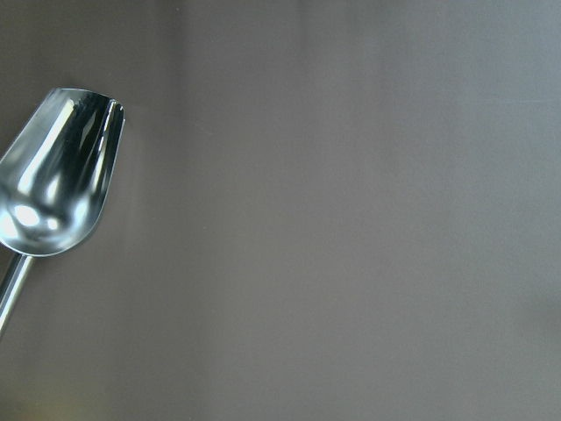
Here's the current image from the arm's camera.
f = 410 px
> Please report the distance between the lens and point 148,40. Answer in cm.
Roughly 35.9cm
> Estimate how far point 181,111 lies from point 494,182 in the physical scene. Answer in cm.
Roughly 28.0cm
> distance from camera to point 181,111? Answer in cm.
Roughly 36.1cm
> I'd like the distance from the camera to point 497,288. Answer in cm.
Roughly 35.3cm
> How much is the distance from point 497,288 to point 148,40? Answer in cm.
Roughly 37.6cm
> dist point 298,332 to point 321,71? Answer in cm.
Roughly 23.2cm
